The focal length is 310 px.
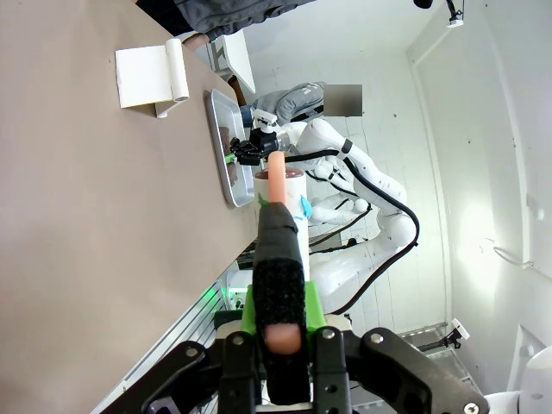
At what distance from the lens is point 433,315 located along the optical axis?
13.527 feet

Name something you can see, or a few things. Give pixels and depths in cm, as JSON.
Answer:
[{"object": "stand", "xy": [151, 78], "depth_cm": 43.1}, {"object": "tray", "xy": [215, 129], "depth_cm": 84.6}, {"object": "table", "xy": [86, 216], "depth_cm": 31.8}]

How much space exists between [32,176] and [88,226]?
97mm

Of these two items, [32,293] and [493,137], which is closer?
[32,293]

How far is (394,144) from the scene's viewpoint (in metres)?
3.91

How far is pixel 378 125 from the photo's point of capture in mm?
3922

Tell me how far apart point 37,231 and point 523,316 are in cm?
302.1

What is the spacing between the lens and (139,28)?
1.556 feet

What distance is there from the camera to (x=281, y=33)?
3119 millimetres

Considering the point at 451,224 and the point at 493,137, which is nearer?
the point at 493,137

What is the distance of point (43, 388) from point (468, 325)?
4.12m

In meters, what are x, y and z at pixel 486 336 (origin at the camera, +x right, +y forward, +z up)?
(2.236, 2.735, -1.240)

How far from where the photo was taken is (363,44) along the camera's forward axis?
341.2 cm

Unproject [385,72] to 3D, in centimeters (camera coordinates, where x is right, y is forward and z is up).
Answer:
(140.6, 376.4, 205.3)

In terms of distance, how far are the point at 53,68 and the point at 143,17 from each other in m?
0.32

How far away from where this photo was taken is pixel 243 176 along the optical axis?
1.11m

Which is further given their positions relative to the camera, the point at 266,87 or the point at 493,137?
the point at 266,87

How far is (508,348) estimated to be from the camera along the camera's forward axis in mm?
2262
